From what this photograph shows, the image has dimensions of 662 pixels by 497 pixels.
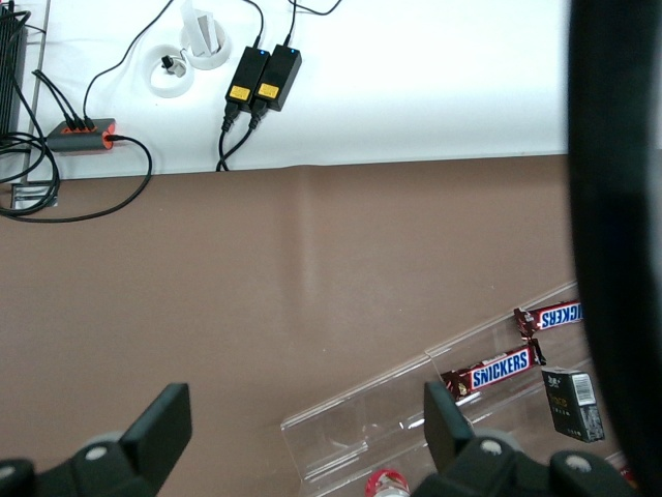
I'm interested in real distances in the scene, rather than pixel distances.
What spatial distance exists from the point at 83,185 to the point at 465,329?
63.1 cm

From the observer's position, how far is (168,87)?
0.659 metres

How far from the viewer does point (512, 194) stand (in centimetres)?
65.1

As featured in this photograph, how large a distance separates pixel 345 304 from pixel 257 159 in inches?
10.89

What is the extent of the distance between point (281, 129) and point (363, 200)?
0.572 ft

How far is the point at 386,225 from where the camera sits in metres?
0.632

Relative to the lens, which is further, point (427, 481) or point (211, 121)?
point (211, 121)

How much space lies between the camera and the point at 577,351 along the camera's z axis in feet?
1.786

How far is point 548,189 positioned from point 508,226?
9.6 cm

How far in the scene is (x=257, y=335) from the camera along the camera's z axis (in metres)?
0.579

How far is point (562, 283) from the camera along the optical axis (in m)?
0.592

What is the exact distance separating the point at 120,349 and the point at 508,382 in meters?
0.529

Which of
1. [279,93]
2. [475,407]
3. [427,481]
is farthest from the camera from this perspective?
[279,93]

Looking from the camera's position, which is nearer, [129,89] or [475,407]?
[475,407]

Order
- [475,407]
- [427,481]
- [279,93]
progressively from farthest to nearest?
[279,93] → [475,407] → [427,481]

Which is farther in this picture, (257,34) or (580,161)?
(257,34)

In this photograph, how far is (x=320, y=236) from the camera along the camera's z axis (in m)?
0.624

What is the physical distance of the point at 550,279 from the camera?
598 millimetres

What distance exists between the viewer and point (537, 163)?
0.674 m

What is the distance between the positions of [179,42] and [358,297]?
51.5 centimetres

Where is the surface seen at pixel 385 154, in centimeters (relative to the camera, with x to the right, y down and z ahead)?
(7.9, -15.0, 67.8)

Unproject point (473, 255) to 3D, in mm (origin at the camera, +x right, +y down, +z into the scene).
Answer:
(203, 15, 613)

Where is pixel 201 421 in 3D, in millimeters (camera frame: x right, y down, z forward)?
(-183, 237, 553)
